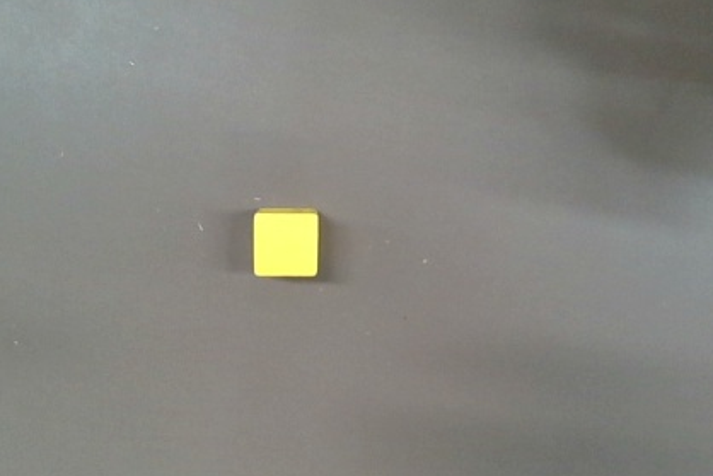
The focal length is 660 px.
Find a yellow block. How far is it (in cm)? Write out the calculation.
Location: (284, 232)
Endpoints: (285, 208), (285, 275)
Size in the image = 275 - 208 = 67 px
Physical size ≈ 5.2 cm
Depth = focal length · physical size / size in the image = 660 · 5.2 / 67 = 51.2 cm
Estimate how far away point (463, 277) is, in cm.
57.1
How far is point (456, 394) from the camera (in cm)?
58.9
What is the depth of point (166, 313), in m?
0.575
